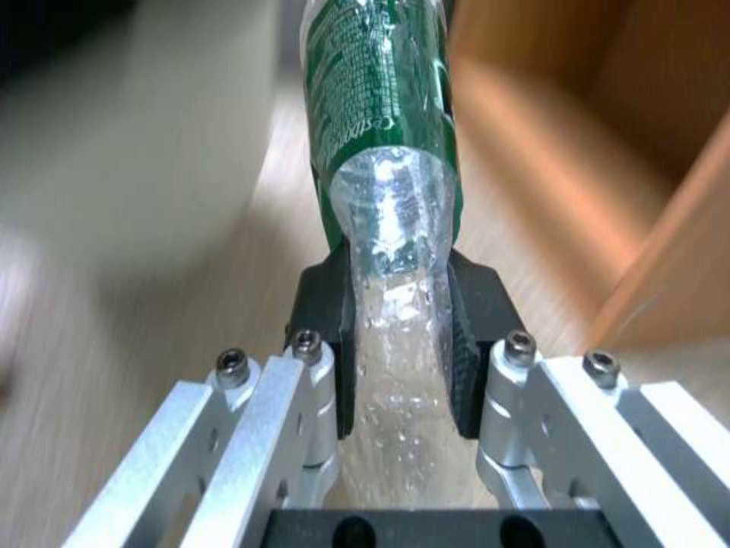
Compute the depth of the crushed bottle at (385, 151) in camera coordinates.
0.112 m.

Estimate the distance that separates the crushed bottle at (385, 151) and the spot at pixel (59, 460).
0.267 m.

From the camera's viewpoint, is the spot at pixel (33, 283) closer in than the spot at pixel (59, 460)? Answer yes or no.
No.

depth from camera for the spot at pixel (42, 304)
0.295 m.

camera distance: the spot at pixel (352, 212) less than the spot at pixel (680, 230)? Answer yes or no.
Yes.

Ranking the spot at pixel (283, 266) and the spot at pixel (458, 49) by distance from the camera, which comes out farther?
The spot at pixel (458, 49).

